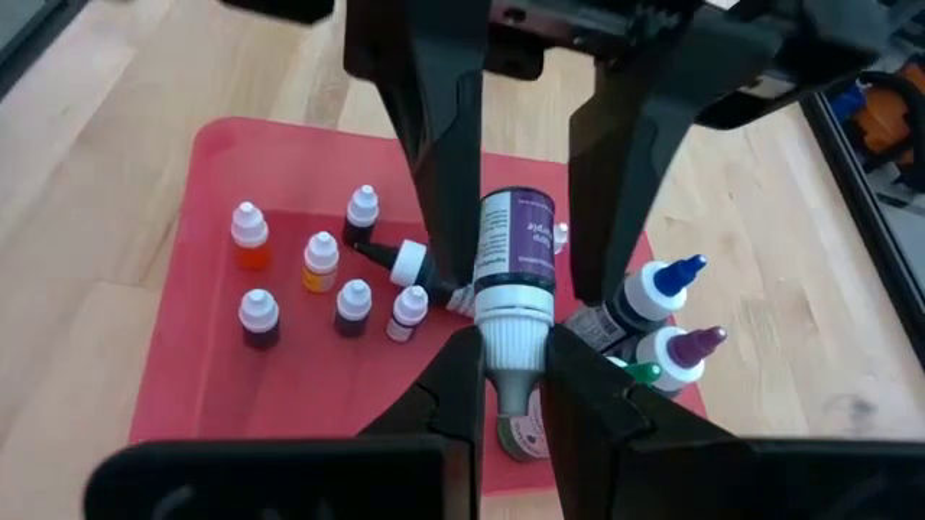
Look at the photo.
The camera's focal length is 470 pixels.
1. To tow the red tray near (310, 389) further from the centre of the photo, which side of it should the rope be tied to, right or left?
Left.
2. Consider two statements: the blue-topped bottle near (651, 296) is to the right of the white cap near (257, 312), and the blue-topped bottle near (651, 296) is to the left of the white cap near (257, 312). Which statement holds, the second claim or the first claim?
The first claim.
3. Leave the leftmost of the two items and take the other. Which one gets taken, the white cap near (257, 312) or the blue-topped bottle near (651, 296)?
The blue-topped bottle.
